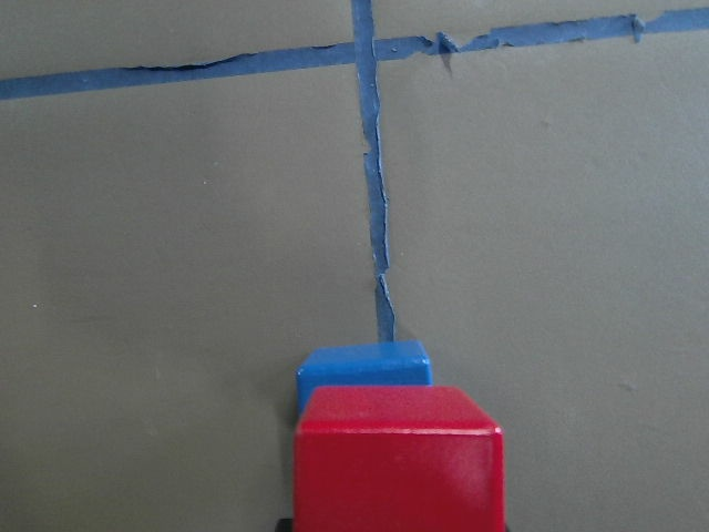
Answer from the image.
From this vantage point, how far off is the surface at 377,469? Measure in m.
The depth is 0.129 meters.
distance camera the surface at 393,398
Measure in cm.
Roughly 15.6 centimeters.
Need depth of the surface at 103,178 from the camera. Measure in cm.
24.6 centimeters or so.
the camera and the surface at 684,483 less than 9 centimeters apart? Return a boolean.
false
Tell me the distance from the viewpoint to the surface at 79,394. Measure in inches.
Roughly 9.7 inches.
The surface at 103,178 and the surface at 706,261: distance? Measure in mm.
284 millimeters or so.
